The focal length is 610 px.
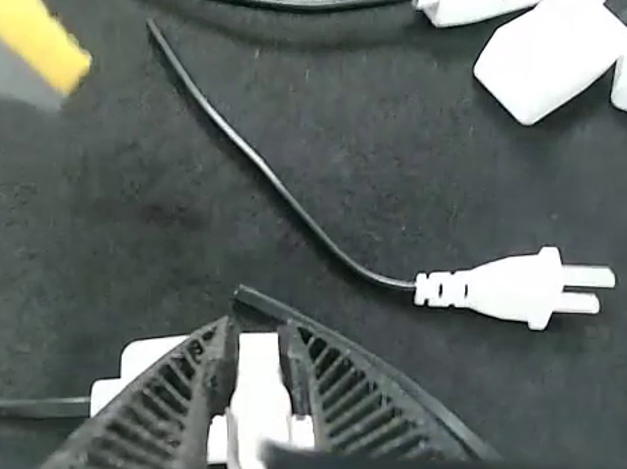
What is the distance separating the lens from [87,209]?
0.582 ft

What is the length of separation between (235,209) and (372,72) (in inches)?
2.84

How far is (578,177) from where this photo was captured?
20.6 cm

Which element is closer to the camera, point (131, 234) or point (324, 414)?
point (324, 414)

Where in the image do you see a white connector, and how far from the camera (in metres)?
(254, 416), 0.120 metres

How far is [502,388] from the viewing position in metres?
0.17

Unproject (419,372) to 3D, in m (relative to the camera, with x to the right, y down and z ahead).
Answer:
(0.030, 0.039, 0.169)

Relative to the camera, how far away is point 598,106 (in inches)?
8.74

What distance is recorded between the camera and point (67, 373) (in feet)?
0.51

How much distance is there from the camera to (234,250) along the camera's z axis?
177 mm

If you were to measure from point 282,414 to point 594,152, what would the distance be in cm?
15.3

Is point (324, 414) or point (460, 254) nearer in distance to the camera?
point (324, 414)

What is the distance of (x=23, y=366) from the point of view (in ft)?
0.51

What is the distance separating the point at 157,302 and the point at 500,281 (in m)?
0.10

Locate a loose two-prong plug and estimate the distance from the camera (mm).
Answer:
(515,289), 169 mm

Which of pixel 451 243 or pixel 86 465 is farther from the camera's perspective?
pixel 451 243

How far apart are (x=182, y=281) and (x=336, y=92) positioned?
0.08 metres

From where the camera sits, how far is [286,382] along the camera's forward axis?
0.391ft

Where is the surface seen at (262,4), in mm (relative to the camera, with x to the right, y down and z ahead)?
(-17, -78, 210)
